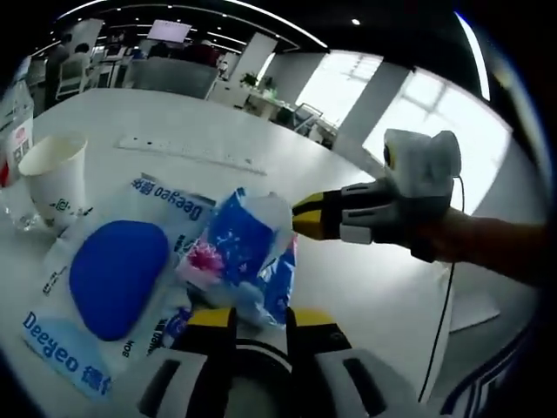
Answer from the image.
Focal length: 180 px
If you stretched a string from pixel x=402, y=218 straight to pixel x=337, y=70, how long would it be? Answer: 4.114 m
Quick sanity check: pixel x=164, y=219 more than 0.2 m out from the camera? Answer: No
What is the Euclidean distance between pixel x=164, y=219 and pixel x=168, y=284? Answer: 0.066 m
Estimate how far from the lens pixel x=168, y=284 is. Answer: 0.126 m
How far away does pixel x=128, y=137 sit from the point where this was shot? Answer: 0.241 m
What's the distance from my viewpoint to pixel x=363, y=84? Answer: 2.221 m
